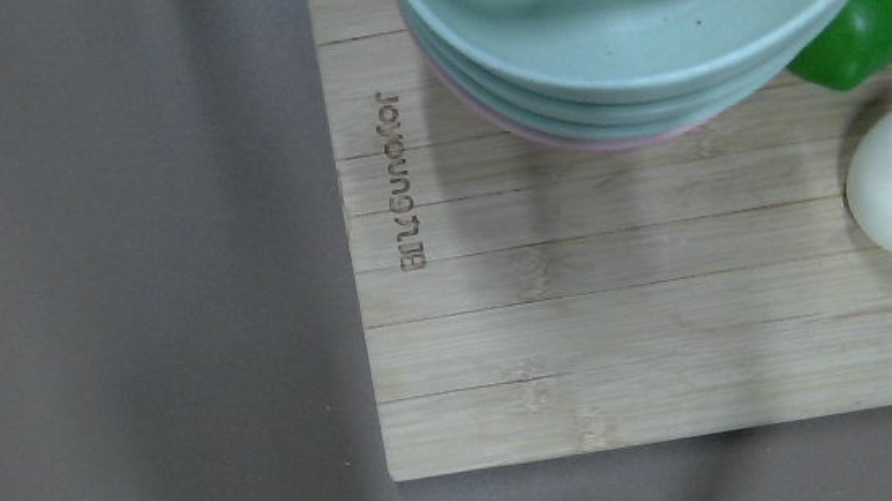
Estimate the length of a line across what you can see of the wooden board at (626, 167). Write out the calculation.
Real span ≈ 20.3 cm
Edges: (346, 209), (859, 134)
Span in the image = √((859 − 346)² + (209 − 134)²) = 518 px
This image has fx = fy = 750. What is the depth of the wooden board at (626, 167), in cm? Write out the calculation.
Depth = focal length × real span / span in the image = 750 × 20.3 / 518 = 29.4 cm
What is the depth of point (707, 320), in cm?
29.8
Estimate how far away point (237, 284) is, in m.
0.317
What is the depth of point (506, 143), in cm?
29.4
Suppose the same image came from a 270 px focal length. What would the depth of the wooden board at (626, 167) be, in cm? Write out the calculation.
Depth = focal length × real span / span in the image = 270 × 20.3 / 518 = 10.6 cm
